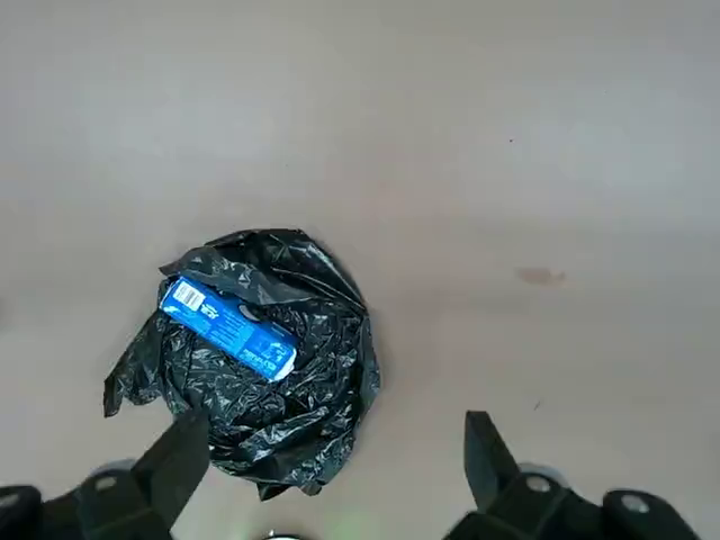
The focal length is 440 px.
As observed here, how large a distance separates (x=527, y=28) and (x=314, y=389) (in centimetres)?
56.4

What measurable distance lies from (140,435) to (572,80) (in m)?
0.799

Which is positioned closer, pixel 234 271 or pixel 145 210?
pixel 234 271

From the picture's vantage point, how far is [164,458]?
0.110 meters

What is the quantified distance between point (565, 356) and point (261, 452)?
0.470 m

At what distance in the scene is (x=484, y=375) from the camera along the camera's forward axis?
2.145ft

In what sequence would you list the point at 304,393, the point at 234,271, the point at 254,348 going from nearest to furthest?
the point at 234,271 → the point at 254,348 → the point at 304,393

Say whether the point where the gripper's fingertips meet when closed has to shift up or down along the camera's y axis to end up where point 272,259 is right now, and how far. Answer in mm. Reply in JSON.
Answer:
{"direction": "up", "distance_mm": 73}

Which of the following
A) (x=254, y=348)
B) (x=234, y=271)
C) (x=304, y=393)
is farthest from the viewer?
(x=304, y=393)

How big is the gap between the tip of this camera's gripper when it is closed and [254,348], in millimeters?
441

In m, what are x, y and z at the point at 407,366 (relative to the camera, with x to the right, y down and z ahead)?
(0.068, 0.133, 0.648)

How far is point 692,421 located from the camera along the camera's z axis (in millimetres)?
680

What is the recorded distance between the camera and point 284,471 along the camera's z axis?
608mm

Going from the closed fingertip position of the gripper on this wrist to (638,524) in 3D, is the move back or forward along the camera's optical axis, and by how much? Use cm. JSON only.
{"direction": "back", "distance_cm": 7.3}

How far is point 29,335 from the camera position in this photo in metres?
0.627

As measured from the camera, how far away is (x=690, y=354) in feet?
2.146

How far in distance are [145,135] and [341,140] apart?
10.08 inches

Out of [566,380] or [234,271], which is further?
[566,380]

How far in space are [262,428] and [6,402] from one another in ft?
1.270

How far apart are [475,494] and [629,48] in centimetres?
63.7

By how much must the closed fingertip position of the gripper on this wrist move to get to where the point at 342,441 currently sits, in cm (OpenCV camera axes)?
(-1.9, 18.0, 45.2)

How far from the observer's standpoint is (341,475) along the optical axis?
68.8cm

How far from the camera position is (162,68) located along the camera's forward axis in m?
0.549

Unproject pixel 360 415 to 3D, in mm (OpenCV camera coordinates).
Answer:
(-2, 194, 605)

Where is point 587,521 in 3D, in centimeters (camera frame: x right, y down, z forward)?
(4.8, 5.2, 9.2)

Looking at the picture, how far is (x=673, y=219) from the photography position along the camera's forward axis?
0.607 meters
